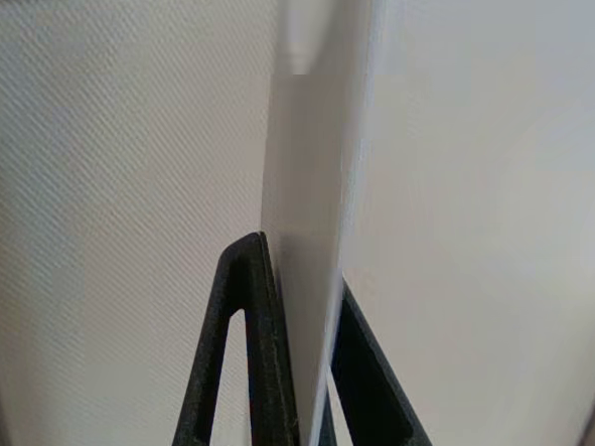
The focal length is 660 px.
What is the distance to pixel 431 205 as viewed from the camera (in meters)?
0.384

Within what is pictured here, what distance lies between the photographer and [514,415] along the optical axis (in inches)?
26.77

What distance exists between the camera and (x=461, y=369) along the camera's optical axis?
518mm

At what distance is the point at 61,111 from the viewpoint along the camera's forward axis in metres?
0.191

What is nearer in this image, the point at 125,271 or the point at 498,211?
the point at 125,271

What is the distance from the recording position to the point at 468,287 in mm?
466

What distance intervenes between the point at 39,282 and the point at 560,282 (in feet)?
1.689

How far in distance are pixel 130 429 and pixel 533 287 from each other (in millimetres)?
400

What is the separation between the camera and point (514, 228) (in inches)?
19.11

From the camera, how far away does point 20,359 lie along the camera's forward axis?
0.683 ft

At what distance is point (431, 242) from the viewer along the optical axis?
402mm

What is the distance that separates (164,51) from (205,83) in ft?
0.070

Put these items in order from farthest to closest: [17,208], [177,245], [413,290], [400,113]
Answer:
[413,290], [400,113], [177,245], [17,208]

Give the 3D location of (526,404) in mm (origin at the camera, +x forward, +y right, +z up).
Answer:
(688, 232, -187)

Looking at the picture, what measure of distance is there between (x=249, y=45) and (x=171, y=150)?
0.154 feet

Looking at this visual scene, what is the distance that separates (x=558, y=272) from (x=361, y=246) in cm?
31.4

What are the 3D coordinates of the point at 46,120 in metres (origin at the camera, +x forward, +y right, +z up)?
(0.188, -0.073, 0.030)

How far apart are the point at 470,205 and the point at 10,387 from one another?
30.0 cm

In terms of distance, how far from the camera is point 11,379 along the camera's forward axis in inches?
8.18

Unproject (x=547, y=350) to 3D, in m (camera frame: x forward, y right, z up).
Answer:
(0.666, 0.243, -0.127)

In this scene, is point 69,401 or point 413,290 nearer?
point 69,401

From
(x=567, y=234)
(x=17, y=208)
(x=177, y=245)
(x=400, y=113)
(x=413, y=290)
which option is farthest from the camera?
(x=567, y=234)
